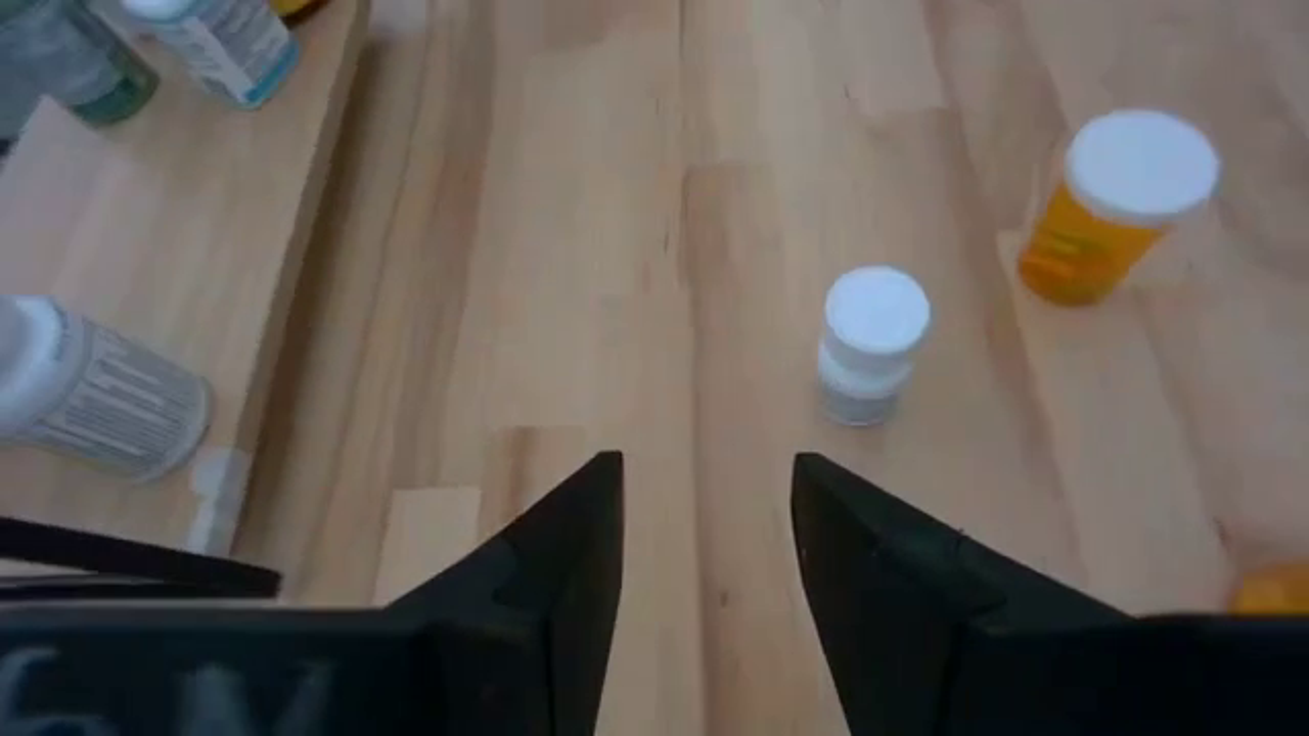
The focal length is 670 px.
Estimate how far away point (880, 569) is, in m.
0.075
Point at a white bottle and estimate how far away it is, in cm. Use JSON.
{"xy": [103, 401], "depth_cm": 22.7}
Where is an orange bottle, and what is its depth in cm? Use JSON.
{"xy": [1138, 160], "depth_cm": 22.6}
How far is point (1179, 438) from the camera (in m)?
0.254
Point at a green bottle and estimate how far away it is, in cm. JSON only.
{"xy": [62, 48], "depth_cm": 32.8}
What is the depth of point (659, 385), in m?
0.298
